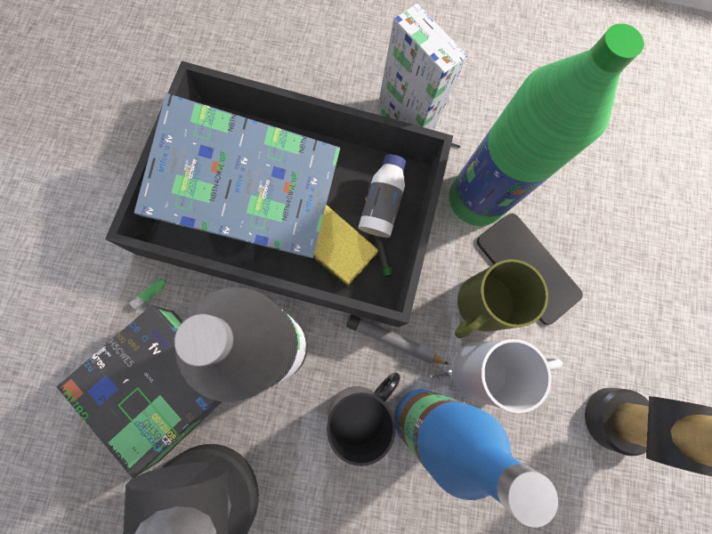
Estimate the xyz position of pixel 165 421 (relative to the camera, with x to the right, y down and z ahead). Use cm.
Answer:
(-21.3, 17.3, 44.8)

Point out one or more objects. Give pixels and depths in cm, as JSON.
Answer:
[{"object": "book", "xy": [237, 178], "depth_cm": 47.7}, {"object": "mug", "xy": [504, 296], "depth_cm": 56.9}, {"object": "bottle", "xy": [384, 198], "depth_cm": 52.3}, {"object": "marker", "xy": [394, 340], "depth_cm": 53.2}]

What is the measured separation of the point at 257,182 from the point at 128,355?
0.250 meters

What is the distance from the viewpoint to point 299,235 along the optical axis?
49.3 centimetres

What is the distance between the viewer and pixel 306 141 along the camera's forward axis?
0.494 m

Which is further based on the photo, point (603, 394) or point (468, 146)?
point (468, 146)

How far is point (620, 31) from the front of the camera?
301mm

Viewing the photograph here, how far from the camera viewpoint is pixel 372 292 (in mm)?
560

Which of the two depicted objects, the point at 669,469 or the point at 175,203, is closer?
the point at 175,203

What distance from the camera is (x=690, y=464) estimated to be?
15.91 inches

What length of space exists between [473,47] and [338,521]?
0.730 m

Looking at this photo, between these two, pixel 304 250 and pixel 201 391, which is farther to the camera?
pixel 304 250

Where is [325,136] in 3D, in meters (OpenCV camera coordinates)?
(-0.047, -0.198, 0.607)

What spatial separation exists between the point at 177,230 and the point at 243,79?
225 millimetres

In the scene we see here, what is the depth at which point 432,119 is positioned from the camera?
556mm

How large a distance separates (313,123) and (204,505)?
0.488m

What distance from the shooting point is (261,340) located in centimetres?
28.4

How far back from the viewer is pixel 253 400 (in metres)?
0.524
